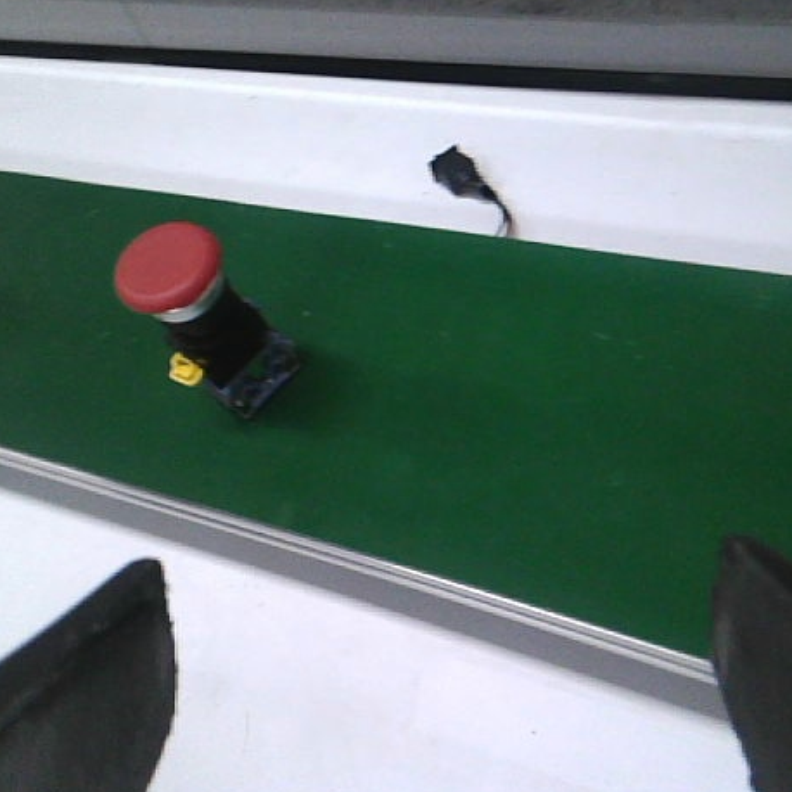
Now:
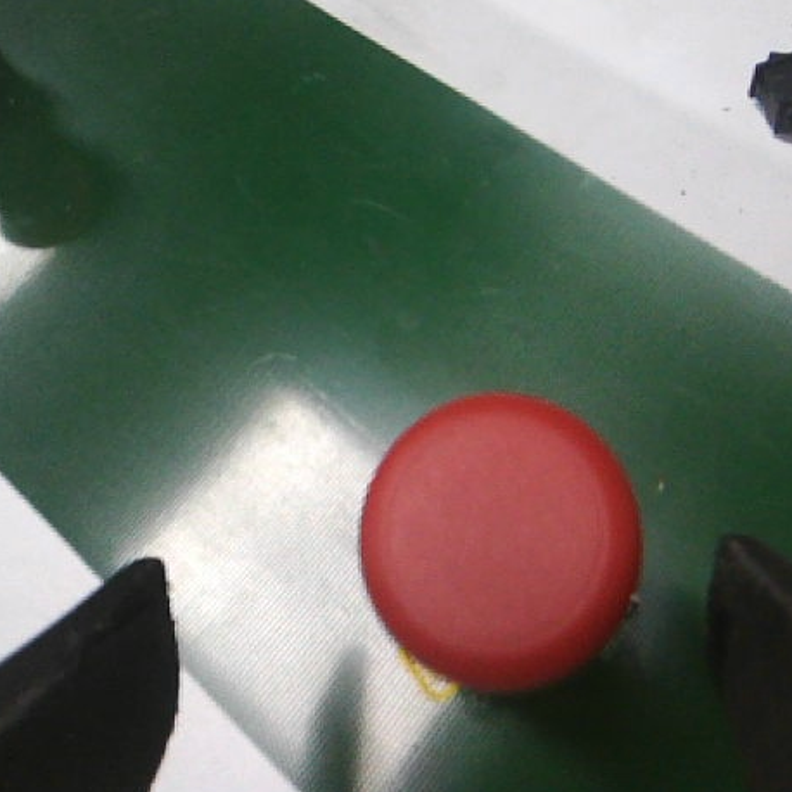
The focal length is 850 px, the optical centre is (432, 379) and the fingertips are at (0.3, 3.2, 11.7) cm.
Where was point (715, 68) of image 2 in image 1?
[412, 176]
